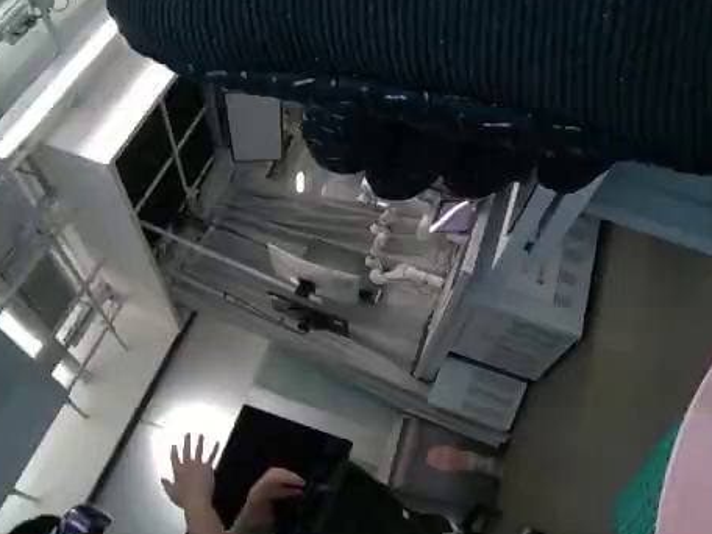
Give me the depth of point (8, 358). 2.938 metres
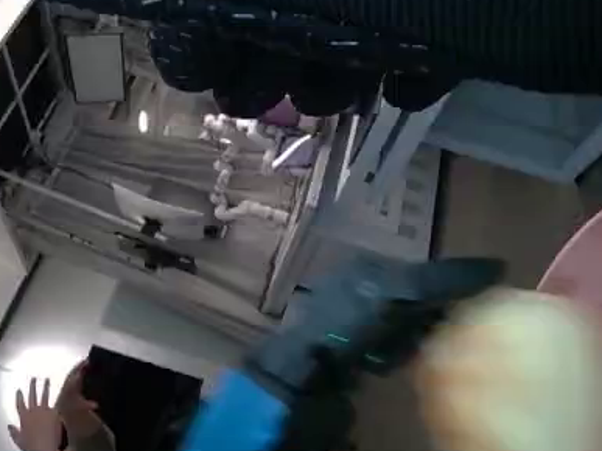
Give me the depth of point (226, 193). 4.342 metres
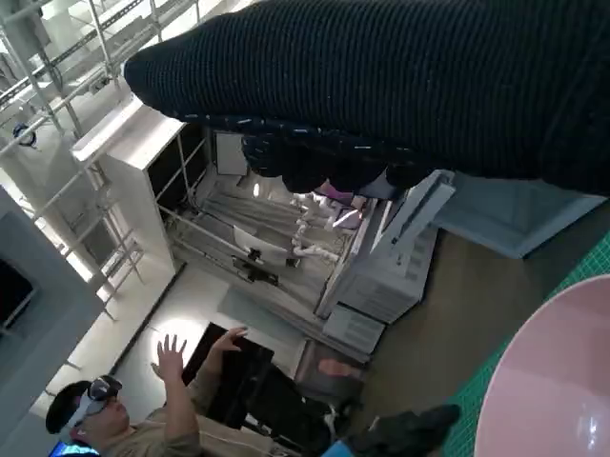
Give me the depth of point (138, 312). 4.101 metres
